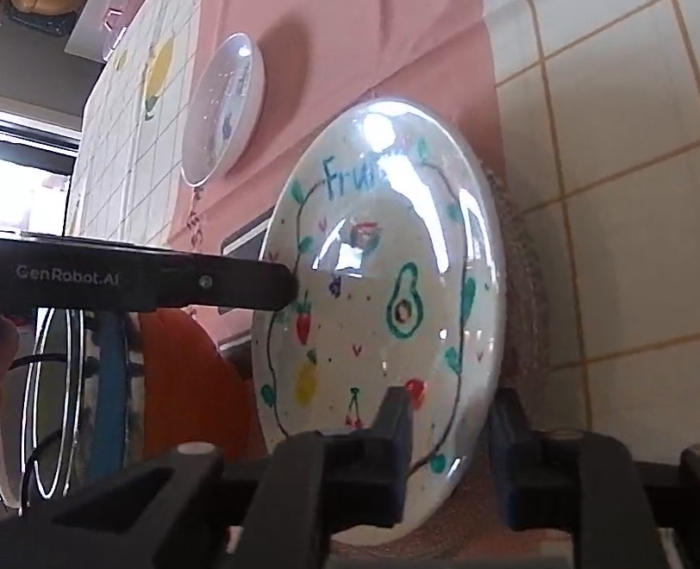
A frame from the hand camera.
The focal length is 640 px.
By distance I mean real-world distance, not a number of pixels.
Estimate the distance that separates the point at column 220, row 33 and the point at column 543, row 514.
approx. 43.2 cm
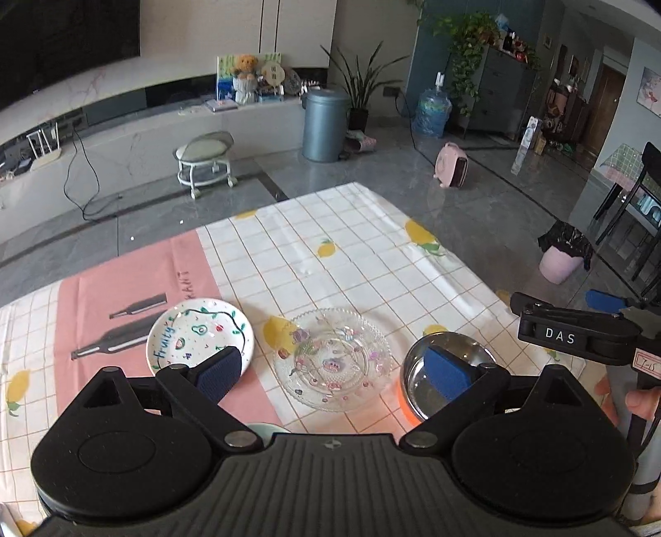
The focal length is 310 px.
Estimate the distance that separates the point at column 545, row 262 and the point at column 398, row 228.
approx. 102.3 cm
